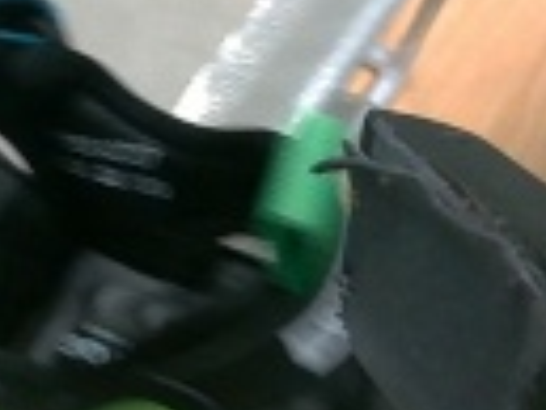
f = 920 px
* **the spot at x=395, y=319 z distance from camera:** 10.5 cm
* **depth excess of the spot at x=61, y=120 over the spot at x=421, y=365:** 7.2 cm
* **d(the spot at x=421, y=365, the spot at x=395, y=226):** 1.5 cm
